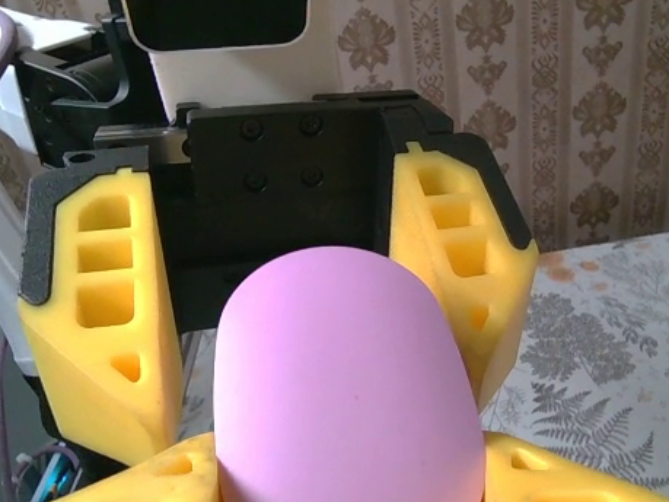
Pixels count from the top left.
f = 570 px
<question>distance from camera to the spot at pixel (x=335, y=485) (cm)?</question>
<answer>About 7.6 cm from the camera.</answer>
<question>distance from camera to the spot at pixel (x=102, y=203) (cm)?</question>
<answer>About 12.5 cm from the camera.</answer>
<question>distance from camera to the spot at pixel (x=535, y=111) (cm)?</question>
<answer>About 72.7 cm from the camera.</answer>
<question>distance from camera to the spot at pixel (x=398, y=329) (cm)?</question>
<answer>About 9.1 cm from the camera.</answer>
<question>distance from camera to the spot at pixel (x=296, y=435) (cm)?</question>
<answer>About 8.0 cm from the camera.</answer>
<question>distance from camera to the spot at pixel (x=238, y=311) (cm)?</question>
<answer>About 9.5 cm from the camera.</answer>
